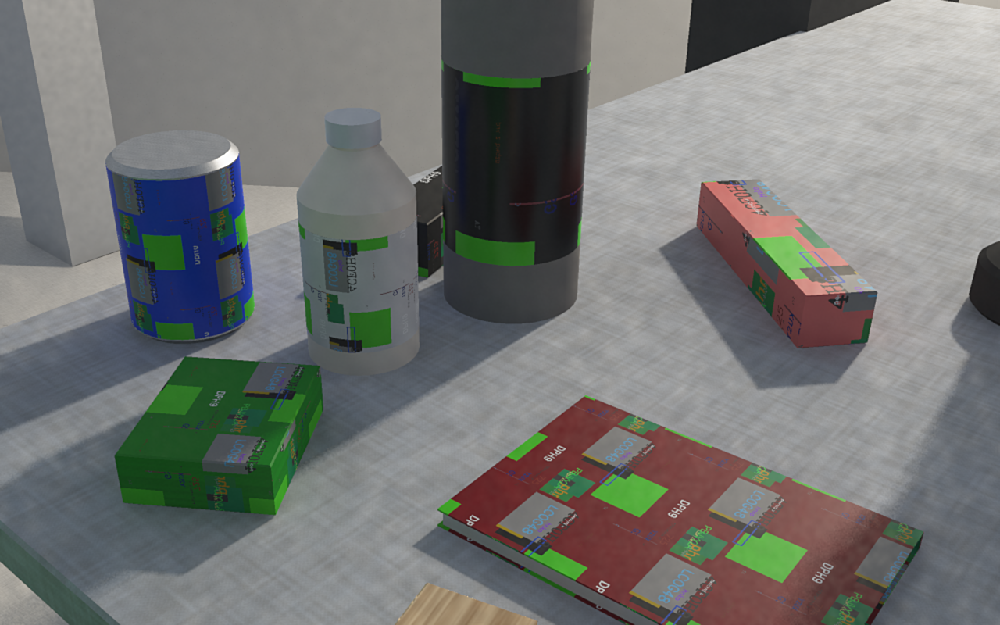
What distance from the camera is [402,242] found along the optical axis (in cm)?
59.1

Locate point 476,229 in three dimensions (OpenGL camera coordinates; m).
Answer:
(-0.014, 0.050, -0.649)

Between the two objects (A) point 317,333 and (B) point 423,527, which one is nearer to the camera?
(B) point 423,527

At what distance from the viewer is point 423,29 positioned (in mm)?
2738

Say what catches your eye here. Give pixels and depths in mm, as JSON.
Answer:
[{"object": "can", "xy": [182, 234], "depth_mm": 608}, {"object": "bottle", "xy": [358, 251], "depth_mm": 579}]

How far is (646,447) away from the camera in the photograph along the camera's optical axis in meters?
0.541

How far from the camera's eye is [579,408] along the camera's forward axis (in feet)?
1.873

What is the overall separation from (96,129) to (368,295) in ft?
6.823

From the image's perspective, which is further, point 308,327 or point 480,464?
point 308,327

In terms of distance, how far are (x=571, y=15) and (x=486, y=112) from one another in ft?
0.232

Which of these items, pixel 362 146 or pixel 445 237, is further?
pixel 445 237

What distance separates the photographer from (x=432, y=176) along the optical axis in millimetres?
783

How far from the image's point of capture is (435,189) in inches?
29.95

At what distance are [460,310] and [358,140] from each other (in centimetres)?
15.4

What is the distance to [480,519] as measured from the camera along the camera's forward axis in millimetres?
490

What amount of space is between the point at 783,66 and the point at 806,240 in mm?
567

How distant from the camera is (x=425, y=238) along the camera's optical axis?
713 mm

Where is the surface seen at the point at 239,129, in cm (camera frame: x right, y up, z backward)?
(-70.2, 49.4, -291.6)
